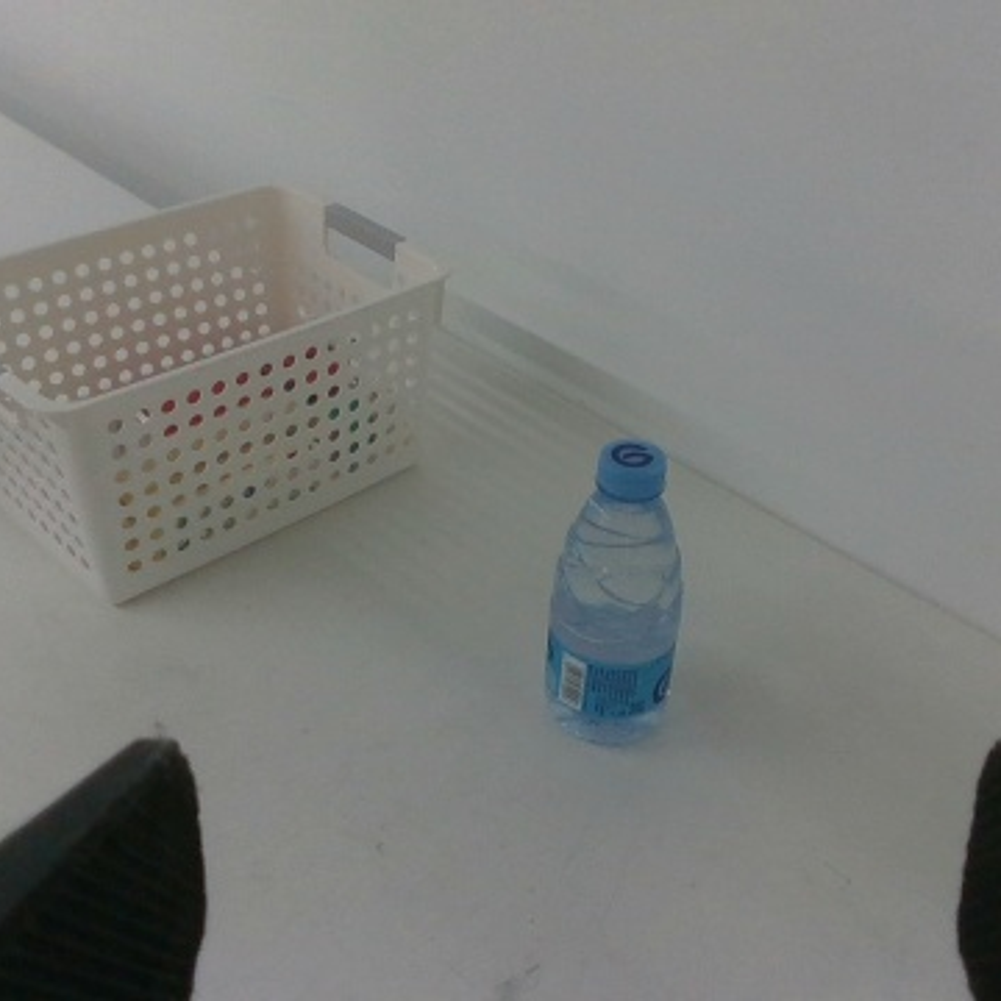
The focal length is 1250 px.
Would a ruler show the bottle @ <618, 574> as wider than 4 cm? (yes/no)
Yes.
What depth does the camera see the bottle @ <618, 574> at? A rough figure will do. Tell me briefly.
The estimated depth of the bottle @ <618, 574> from the camera is 58 cm.
